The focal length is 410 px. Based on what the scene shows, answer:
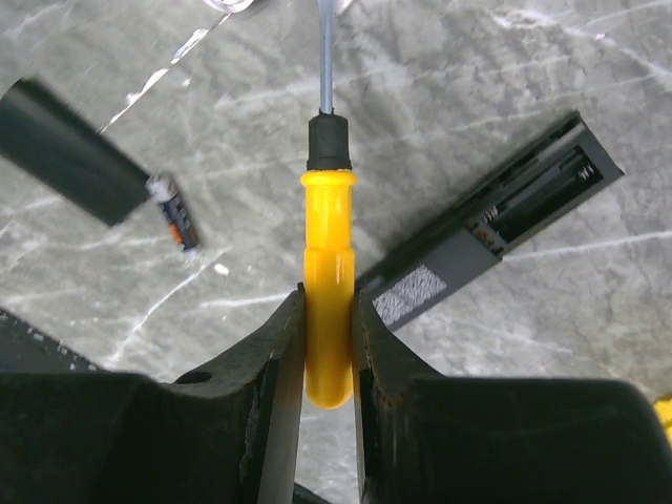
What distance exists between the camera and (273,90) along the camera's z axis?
162mm

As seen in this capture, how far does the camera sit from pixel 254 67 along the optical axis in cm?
15.7

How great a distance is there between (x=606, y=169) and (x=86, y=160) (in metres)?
0.22

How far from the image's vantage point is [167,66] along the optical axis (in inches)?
6.21

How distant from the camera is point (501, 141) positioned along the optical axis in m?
0.17

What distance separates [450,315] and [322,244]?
13.3 cm

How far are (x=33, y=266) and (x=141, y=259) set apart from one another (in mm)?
63

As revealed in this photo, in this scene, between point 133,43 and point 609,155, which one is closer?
point 133,43

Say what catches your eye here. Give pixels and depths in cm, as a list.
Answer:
- counter (526,62): 15.3 cm
- black remote (495,227): 18.3 cm
- black cover plate (64,151): 17.3 cm
- yellow screwdriver (328,231): 12.8 cm

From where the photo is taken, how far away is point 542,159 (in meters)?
0.17

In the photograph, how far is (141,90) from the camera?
0.538ft

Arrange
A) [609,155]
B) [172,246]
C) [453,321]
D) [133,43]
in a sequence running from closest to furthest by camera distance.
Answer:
1. [133,43]
2. [609,155]
3. [172,246]
4. [453,321]

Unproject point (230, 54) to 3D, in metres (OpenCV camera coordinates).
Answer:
(-0.043, -0.074, 0.154)

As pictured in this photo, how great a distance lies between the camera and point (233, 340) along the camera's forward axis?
257mm

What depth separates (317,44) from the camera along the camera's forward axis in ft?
0.50

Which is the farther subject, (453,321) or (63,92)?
(453,321)

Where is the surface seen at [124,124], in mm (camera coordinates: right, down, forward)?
(-92, -53, 173)
